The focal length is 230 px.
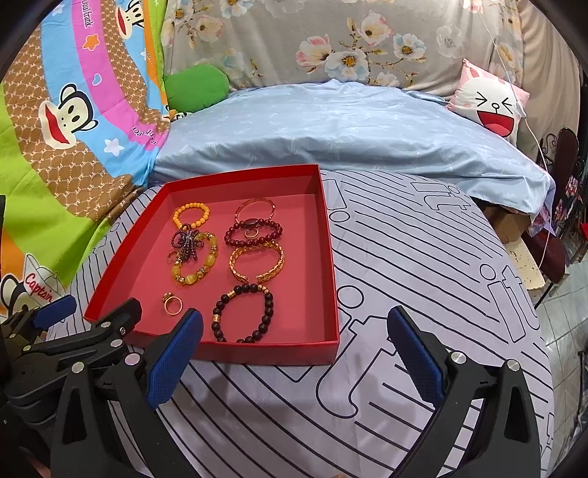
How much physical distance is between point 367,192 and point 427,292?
17.9cm

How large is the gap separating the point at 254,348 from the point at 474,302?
0.212 m

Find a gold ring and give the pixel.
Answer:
(172, 303)

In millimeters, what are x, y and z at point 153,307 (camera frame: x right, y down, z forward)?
(-155, 65, 208)

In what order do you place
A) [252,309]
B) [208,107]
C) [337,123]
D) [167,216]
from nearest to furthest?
1. [252,309]
2. [167,216]
3. [337,123]
4. [208,107]

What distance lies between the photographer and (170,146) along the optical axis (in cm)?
48.8

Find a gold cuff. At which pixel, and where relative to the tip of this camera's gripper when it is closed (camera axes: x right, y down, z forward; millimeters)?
(257, 261), offset (-42, -21, 114)

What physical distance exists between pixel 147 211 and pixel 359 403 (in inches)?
12.90

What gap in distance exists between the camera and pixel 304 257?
0.789ft

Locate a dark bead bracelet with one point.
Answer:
(243, 313)

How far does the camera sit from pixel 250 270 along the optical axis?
9.27 inches

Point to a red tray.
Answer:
(327, 258)

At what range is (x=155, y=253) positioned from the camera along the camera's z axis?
0.871ft

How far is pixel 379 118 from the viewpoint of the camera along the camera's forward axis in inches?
20.31

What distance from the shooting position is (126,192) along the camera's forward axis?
40.6 cm

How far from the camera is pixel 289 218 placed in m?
0.288

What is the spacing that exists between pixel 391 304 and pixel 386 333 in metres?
0.029

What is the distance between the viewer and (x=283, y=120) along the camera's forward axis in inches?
20.55

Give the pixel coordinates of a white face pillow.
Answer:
(493,107)

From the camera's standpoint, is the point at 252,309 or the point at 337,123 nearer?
the point at 252,309

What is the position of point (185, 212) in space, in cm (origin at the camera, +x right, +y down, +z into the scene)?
(-17.3, -5.5, 32.5)

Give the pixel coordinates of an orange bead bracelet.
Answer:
(191, 217)

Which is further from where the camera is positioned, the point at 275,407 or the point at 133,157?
the point at 133,157
